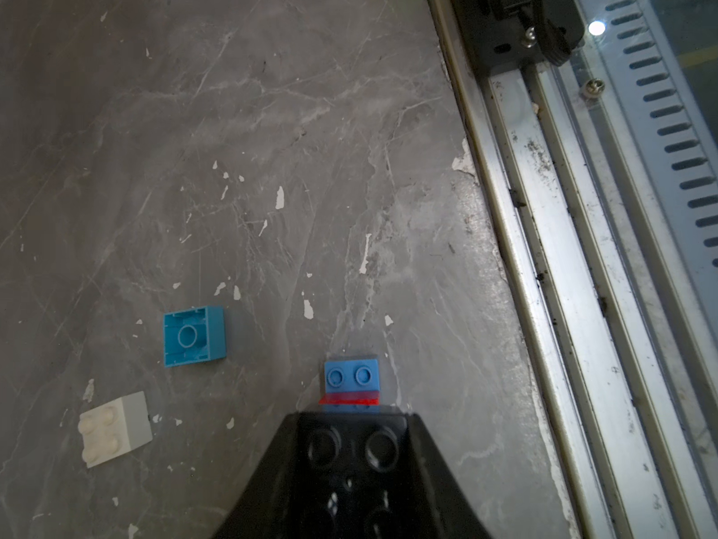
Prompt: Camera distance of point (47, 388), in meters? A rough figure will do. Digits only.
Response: 0.22

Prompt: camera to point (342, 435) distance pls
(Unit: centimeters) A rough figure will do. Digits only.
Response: 7

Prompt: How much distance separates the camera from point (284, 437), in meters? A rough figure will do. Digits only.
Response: 0.07

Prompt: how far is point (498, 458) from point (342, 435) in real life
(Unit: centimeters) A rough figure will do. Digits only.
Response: 15

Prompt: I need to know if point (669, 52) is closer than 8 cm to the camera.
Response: no

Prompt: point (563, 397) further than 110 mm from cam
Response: yes

